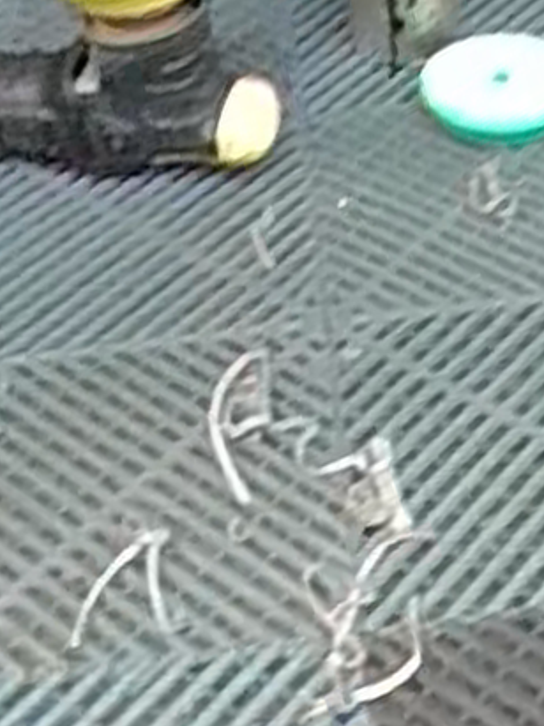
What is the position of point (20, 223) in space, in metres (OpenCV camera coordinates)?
(-0.149, -0.083, 0.846)

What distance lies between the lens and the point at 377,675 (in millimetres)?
594

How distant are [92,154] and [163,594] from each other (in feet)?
1.047

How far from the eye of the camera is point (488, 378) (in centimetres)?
71.6

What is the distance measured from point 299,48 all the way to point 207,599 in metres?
0.472

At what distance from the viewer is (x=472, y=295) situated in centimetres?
75.5

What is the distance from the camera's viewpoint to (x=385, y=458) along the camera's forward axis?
2.228 feet

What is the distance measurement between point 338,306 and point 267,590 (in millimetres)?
189

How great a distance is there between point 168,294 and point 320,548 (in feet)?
0.658

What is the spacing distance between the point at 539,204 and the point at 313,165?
14.4 cm

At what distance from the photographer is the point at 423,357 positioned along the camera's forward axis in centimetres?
72.9

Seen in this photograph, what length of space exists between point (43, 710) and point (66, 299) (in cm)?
26.6

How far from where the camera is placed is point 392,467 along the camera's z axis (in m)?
0.675

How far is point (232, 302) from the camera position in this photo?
77.9cm

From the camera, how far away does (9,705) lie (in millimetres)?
606

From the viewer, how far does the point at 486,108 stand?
2.773 feet

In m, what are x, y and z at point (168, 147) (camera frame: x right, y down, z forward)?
(-0.061, -0.129, 0.843)

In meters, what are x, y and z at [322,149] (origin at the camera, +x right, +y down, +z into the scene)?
(0.032, -0.134, 0.873)
